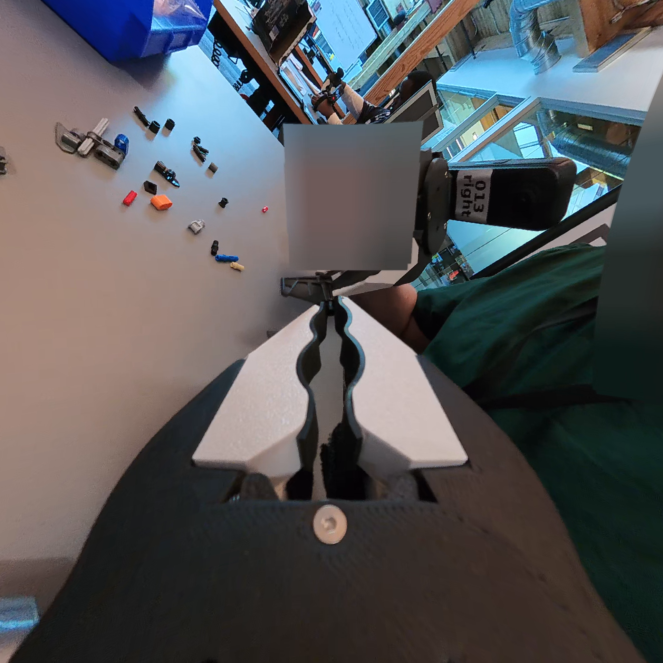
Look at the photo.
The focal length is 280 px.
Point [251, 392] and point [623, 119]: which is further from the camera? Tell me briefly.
Point [623, 119] sits farther back.
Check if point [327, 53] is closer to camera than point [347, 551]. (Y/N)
N
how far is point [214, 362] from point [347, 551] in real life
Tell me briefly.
roughly 17 cm
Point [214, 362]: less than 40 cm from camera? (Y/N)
Y
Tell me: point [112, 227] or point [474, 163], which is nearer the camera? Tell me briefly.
Going with point [112, 227].
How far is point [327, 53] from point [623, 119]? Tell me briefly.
Around 439 cm, point to point.
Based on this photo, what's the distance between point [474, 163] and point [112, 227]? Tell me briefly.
Close to 27 cm.
